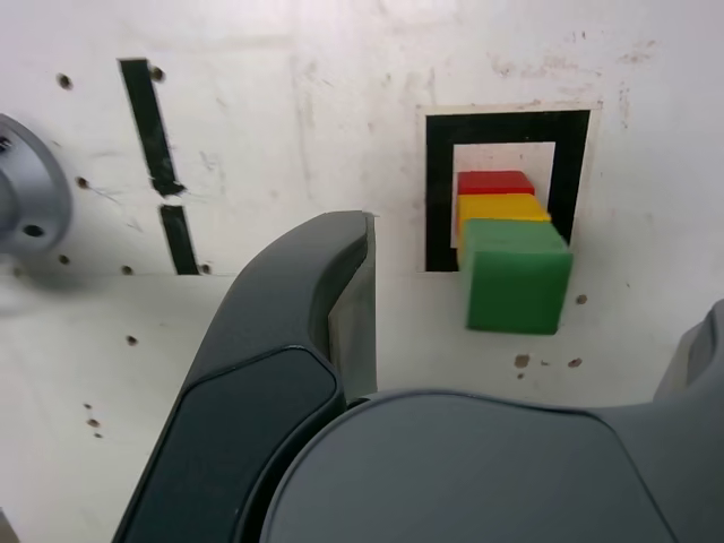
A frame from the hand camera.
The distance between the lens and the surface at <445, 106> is 10.5 inches.
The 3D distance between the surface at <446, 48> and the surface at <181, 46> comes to 6.3 inches.
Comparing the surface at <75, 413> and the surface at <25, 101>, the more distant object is the surface at <75, 413>.
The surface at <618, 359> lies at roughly 12.9 inches from the camera.
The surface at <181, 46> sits 10.6 inches from the camera.
